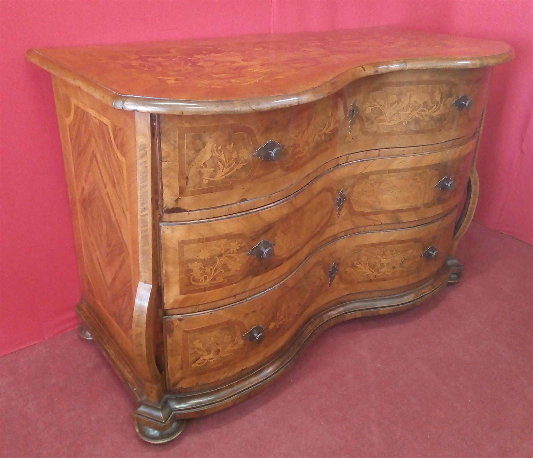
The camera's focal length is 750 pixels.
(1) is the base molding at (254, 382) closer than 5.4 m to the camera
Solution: Yes.
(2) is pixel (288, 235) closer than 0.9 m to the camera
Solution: No.
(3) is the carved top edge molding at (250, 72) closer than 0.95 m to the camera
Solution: No.
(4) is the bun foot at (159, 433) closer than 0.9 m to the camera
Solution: No.
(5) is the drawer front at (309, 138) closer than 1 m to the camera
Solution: No.
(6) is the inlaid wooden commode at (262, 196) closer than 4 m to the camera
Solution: Yes.
